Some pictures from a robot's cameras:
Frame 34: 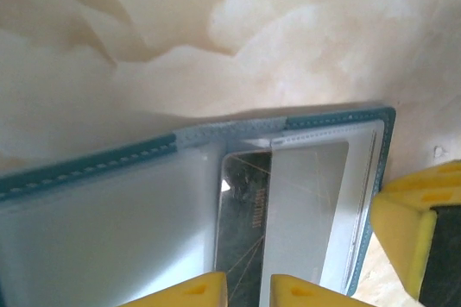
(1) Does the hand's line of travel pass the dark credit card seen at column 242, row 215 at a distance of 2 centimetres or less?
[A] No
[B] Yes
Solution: [B] Yes
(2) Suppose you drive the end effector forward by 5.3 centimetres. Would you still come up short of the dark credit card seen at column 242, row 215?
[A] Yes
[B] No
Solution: [B] No
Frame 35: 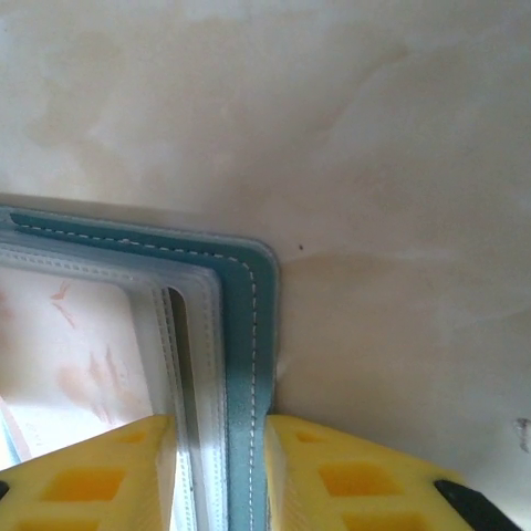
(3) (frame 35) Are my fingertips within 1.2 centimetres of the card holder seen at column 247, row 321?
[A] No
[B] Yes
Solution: [A] No
